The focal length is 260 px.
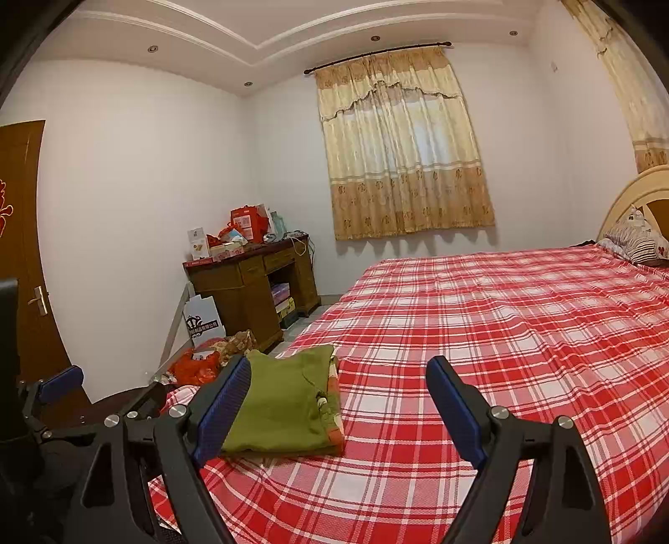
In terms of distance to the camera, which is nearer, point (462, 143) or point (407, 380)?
point (407, 380)

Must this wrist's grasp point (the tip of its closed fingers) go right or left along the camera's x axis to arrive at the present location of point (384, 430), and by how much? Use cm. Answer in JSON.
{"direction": "right", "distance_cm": 7.2}

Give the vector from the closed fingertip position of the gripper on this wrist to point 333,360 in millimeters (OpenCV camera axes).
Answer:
(-7, 104, 353)

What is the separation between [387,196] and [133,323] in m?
2.284

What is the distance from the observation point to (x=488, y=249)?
80.62 inches

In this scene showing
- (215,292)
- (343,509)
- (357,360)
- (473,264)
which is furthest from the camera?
(215,292)

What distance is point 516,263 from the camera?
105.8 centimetres

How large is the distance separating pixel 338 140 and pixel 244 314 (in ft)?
5.916

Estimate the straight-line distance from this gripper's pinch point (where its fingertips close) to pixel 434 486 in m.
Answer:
0.258

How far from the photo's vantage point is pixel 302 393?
0.385m

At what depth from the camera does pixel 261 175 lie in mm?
2615

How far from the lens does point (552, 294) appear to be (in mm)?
631

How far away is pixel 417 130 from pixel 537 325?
82.65 inches

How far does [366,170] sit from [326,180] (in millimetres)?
428

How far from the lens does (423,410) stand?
0.367 m

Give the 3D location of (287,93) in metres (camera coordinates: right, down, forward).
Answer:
(-0.546, -2.167, 2.240)

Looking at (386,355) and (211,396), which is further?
(386,355)

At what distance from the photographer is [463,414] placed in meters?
0.085

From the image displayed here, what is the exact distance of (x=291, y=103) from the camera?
7.436 feet

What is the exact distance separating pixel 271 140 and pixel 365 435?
292.1 cm

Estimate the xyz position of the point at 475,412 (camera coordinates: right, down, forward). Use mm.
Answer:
(54, 49, 82)

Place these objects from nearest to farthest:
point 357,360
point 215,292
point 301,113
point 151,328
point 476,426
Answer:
point 476,426 < point 357,360 < point 151,328 < point 215,292 < point 301,113

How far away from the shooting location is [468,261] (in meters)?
1.230

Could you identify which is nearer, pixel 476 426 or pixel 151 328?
pixel 476 426

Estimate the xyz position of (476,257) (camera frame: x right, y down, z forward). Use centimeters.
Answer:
(78.6, -17.2, 129.7)

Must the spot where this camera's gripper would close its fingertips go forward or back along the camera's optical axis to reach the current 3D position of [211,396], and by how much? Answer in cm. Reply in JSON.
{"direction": "back", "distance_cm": 3.9}

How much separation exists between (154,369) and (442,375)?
1946 mm
